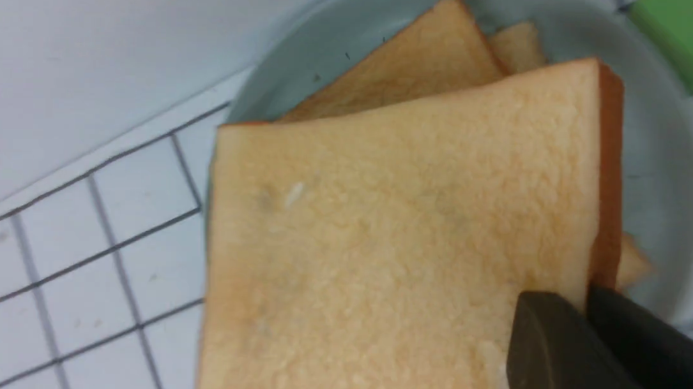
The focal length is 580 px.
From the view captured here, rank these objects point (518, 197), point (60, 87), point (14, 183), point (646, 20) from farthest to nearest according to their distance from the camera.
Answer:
point (14, 183) → point (60, 87) → point (646, 20) → point (518, 197)

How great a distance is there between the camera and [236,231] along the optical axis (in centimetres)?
14.5

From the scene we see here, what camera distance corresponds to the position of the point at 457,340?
11.6 centimetres

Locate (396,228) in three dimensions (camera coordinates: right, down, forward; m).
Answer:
(0.011, 0.007, 0.126)

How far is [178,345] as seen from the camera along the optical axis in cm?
27.9

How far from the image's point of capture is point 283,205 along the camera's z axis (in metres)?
0.14

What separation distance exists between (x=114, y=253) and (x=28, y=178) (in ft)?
0.20

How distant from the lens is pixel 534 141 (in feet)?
0.37

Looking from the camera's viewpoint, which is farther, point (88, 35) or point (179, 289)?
point (179, 289)

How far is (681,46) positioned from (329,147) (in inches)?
5.43

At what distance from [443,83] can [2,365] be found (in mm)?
271

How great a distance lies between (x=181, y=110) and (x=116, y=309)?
0.11 meters

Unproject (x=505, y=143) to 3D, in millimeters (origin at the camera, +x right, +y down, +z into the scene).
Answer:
(32, -10, 117)

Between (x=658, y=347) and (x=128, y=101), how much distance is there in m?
0.24

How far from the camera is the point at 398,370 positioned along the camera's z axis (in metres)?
0.12

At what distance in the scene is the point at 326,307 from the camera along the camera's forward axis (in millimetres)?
131

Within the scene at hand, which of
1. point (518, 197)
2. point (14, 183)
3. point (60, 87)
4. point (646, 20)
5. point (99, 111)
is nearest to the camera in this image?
point (518, 197)

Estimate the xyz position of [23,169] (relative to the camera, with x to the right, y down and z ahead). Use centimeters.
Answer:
(-16.3, -1.3, 29.3)

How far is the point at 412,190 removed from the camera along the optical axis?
12.5 centimetres

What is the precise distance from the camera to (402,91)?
0.22 m

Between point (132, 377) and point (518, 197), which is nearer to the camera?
point (518, 197)

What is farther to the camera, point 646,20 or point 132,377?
point 132,377
